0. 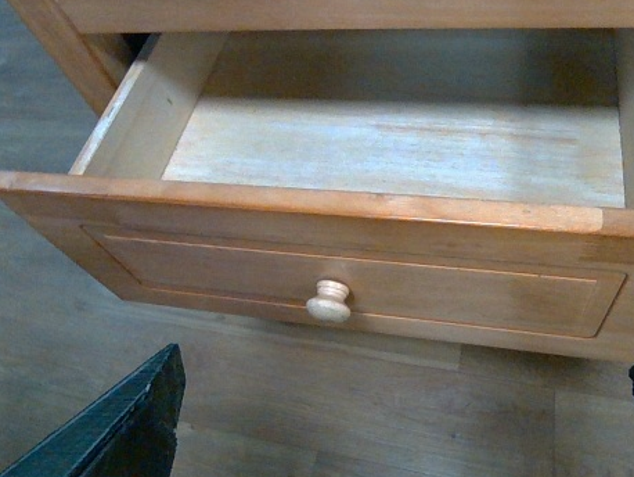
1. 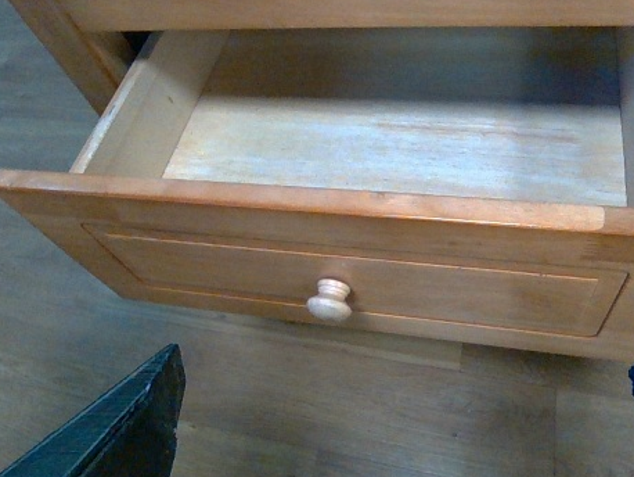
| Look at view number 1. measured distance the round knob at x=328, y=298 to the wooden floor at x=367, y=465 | 34.7 centimeters |
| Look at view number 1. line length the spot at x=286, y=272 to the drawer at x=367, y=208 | 8.4 centimeters |
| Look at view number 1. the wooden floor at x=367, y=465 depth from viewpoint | 57.5 centimeters |
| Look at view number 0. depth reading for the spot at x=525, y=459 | 54.4 centimeters |
